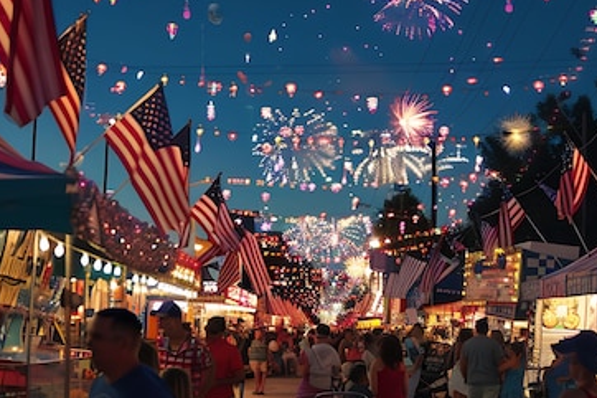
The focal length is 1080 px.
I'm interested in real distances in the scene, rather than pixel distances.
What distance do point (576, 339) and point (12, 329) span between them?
10665mm

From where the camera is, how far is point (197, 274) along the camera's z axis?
2534cm

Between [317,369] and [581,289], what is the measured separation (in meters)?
7.17

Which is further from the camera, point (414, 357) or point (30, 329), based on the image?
point (414, 357)

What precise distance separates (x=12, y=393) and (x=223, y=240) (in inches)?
775

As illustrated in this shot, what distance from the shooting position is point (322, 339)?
14.2 m

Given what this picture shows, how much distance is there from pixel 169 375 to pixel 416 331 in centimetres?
2008

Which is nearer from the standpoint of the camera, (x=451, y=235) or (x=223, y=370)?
(x=223, y=370)

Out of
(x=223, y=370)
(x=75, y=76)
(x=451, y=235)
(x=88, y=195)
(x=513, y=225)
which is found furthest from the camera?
(x=451, y=235)

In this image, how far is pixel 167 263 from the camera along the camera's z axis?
1577 cm

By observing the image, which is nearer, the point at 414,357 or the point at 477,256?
the point at 414,357

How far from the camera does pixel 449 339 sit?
4015 centimetres

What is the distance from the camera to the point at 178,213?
17573mm

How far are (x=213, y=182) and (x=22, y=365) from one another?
65.3ft

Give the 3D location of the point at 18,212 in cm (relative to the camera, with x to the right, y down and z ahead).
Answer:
(-192, 9, 761)

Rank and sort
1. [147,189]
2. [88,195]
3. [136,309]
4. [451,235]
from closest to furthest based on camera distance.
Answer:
[88,195] < [147,189] < [136,309] < [451,235]

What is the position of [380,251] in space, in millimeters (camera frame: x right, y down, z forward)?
(4721, 3053, 62338)

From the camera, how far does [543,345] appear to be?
22.0 metres

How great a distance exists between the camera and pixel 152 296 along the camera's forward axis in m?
28.3

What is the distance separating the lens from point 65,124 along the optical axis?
43.2 ft

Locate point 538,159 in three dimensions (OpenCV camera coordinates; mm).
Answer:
(11757, -1946, 52441)

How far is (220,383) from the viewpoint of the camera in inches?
437

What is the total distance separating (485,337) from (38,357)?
28.0ft
